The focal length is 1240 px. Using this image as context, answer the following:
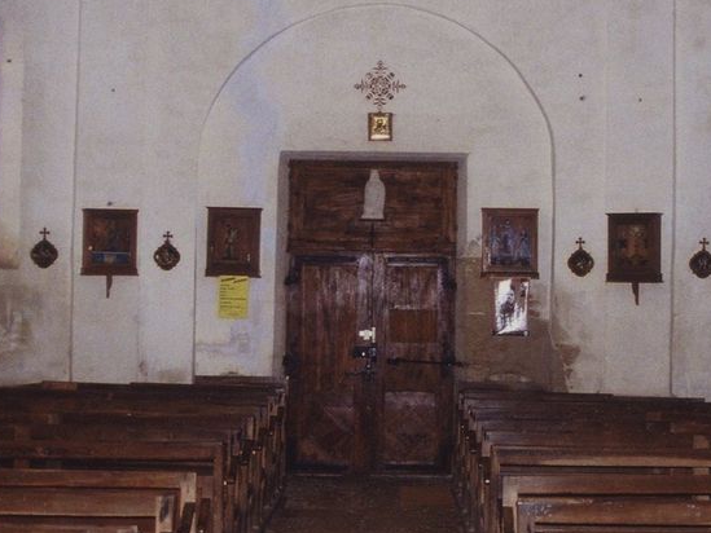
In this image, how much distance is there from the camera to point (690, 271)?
42.6 ft

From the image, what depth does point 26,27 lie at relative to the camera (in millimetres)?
13073

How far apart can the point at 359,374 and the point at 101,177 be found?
3.51 m

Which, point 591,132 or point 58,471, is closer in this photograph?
point 58,471

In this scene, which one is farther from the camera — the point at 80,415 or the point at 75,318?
the point at 75,318

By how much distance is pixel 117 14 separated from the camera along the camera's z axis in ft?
43.4

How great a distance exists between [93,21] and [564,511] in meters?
9.30

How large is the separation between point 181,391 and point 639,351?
484 cm

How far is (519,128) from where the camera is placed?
1368 cm

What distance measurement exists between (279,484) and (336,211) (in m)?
3.41

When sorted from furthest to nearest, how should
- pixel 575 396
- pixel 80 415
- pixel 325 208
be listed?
1. pixel 325 208
2. pixel 575 396
3. pixel 80 415

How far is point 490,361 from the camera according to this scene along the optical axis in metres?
13.6

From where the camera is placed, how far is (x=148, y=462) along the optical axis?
784 centimetres

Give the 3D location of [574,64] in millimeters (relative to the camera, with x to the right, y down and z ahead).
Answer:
(2387, -2210, 13448)

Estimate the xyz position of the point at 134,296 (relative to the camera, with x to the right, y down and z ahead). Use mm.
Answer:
(-2361, 322, 13265)

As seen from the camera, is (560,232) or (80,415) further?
(560,232)

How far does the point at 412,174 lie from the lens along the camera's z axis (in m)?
13.9

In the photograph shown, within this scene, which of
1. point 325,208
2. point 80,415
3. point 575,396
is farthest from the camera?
point 325,208

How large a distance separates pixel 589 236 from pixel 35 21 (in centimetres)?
633

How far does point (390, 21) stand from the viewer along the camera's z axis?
13.8 metres

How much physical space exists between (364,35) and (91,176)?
134 inches

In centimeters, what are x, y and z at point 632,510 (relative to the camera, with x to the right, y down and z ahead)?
(117, 103, 532)

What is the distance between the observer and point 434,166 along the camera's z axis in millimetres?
13892
